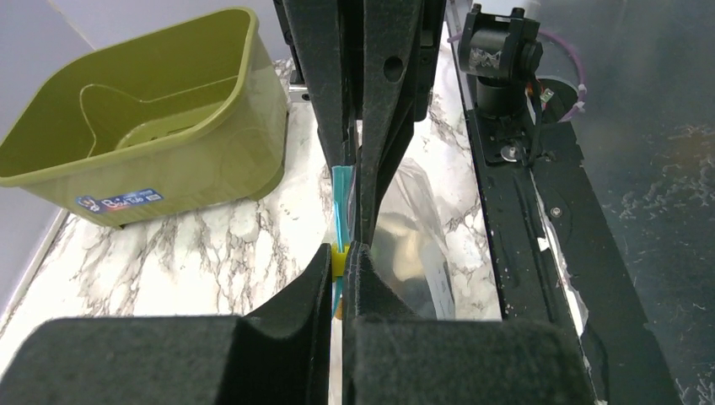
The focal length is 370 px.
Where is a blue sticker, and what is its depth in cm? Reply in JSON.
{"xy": [135, 198], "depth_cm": 50.4}
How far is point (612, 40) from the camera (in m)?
0.536
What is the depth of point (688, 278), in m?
0.343
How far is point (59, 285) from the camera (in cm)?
56.4
